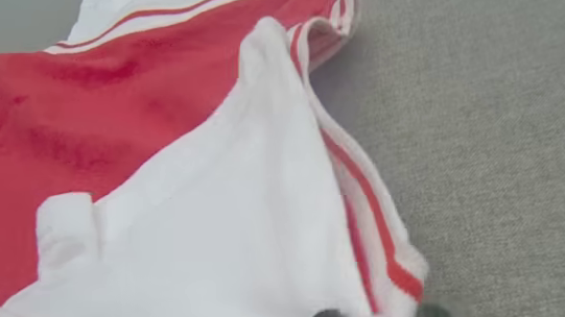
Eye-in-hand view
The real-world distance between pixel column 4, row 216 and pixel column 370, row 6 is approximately 17.0 centimeters.
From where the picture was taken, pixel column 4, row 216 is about 22.2 centimeters away.
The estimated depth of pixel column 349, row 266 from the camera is 11.5 centimeters.
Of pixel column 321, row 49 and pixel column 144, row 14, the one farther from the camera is pixel column 144, row 14.
